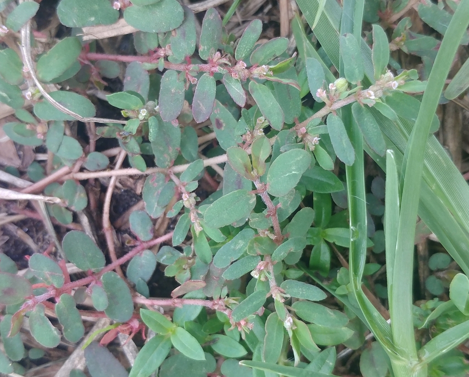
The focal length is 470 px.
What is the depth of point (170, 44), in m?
0.073
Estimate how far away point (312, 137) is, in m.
0.070
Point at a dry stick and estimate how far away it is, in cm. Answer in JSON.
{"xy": [106, 215], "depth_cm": 8.8}
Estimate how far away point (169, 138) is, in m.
0.077
